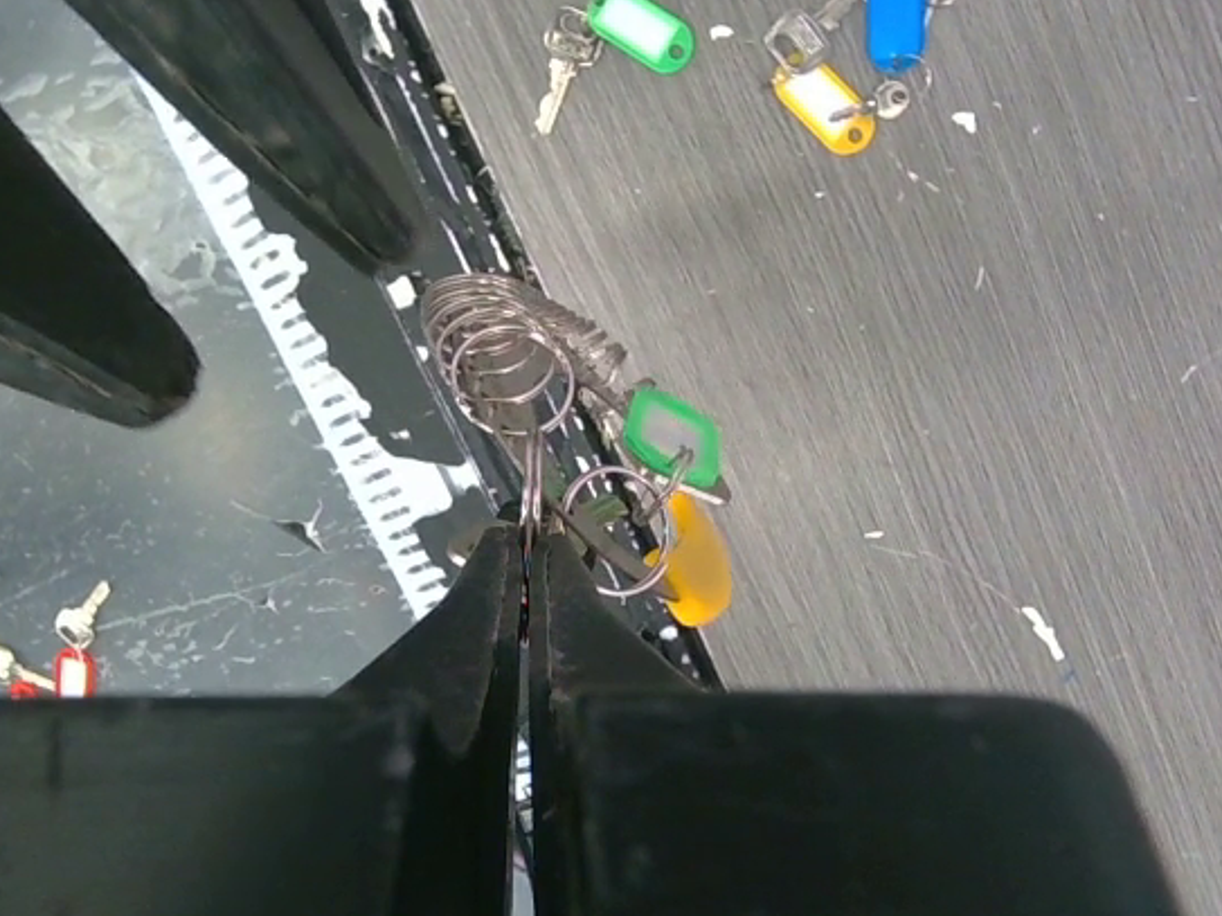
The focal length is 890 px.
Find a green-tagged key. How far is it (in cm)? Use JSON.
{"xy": [633, 23], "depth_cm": 36.6}
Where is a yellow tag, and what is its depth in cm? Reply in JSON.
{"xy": [818, 91], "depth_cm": 36.1}
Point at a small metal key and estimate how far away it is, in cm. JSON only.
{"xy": [574, 46], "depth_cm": 37.7}
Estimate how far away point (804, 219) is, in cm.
38.0
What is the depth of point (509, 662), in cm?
8.8
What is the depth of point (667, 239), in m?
0.394
